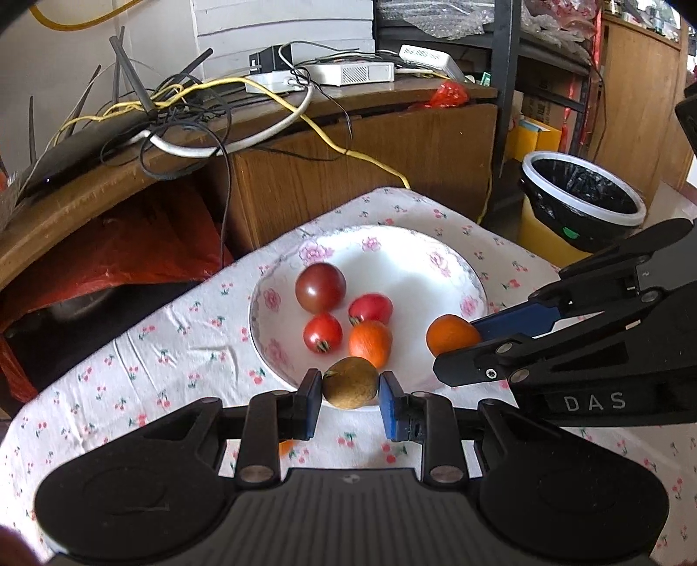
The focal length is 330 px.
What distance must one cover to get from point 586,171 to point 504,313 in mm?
628

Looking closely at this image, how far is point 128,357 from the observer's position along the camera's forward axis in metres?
0.235

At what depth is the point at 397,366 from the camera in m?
0.232

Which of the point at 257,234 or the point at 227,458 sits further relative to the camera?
the point at 257,234

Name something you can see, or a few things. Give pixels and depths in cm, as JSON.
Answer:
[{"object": "white plate", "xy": [440, 261], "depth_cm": 27.9}, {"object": "cloth-covered worktop", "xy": [183, 331], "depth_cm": 25.9}, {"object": "orange", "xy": [370, 343], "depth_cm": 21.0}, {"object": "brown fruit", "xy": [350, 383], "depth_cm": 15.0}]

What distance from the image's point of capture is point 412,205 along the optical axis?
1.227 ft

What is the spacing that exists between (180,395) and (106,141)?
28.2 cm

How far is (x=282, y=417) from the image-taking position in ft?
0.342

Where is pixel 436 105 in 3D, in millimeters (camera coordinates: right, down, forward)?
(120, -275, 384)

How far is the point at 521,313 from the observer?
0.151m

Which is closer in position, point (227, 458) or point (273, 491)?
point (273, 491)

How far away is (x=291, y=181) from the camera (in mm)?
330

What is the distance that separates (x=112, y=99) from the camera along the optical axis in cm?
33.5

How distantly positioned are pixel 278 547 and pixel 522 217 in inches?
25.38

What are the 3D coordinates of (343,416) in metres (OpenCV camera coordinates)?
(-0.005, 0.079, 0.215)

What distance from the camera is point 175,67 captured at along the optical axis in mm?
411
